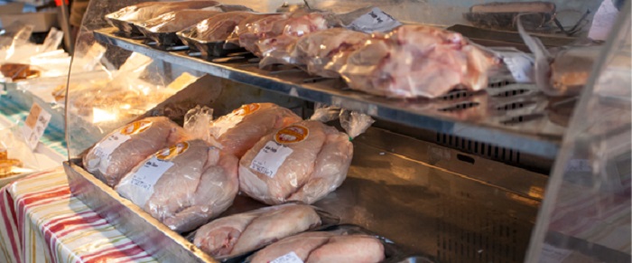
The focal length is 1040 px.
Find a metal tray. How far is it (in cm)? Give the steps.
Position in the image: (209, 45)
Edges: (176, 33), (245, 51)
Size in the image = √((245 − 176)² + (51 − 33)²) = 71 px
Physical size ≈ 14.6 cm
Depth = focal length × physical size / size in the image = 1040 × 14.6 / 71 = 213.9 cm
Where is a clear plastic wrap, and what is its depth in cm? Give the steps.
Position in the image: (417, 63)
Edges: (334, 63), (497, 60)
Size in the image = √((497 − 334)² + (63 − 60)²) = 163 px
Physical size ≈ 27.3 cm
Depth = focal length × physical size / size in the image = 1040 × 27.3 / 163 = 174.2 cm
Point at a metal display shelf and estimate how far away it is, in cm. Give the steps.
Position in the image: (437, 115)
Edges: (94, 35), (563, 133)
Size in the image = √((563 − 94)² + (133 − 35)²) = 479 px
Physical size ≈ 77.3 cm
Depth = focal length × physical size / size in the image = 1040 × 77.3 / 479 = 167.8 cm
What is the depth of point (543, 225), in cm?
155.0
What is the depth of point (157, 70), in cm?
283.5
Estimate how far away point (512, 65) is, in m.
1.74
